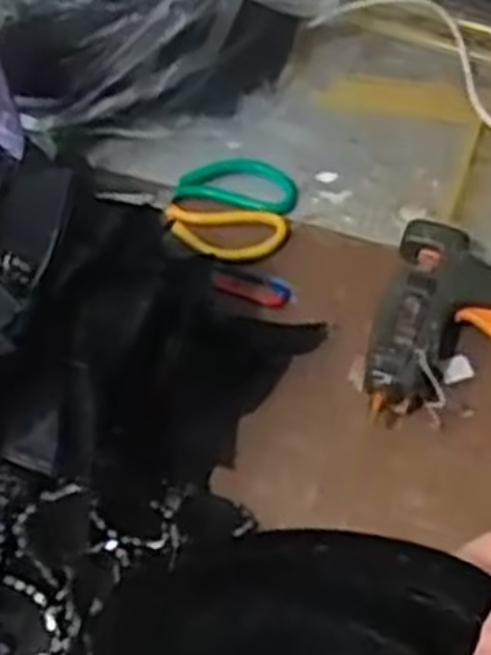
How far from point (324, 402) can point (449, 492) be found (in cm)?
11.1

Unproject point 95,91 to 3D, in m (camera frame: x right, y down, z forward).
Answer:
(-0.126, -0.198, 0.884)

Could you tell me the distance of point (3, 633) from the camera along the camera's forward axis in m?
0.608

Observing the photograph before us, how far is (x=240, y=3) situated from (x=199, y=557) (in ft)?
2.284

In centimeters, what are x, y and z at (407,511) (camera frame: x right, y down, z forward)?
(11.2, 12.7, 73.3)

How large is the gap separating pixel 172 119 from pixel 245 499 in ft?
1.165

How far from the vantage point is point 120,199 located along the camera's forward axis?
0.891m

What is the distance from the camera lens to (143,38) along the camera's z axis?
0.863 metres

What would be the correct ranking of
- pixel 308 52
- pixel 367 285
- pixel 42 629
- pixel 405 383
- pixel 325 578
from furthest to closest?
pixel 308 52
pixel 367 285
pixel 405 383
pixel 42 629
pixel 325 578

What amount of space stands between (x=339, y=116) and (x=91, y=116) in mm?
221

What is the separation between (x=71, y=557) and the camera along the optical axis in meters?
0.647

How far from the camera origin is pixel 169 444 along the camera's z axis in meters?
0.752

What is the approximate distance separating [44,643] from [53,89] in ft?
1.505

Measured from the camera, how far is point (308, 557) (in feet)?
1.002

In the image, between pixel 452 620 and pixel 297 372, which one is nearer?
pixel 452 620

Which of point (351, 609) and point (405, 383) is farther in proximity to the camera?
point (405, 383)

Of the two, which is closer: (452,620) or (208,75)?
(452,620)

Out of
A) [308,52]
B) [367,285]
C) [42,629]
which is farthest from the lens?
[308,52]

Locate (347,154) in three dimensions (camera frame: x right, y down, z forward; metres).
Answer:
(0.089, -0.151, 0.921)

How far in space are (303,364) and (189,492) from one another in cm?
13.3

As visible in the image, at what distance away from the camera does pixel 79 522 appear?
66.7 cm

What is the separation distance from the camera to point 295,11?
92.5 cm

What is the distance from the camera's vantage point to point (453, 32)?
3.237 ft
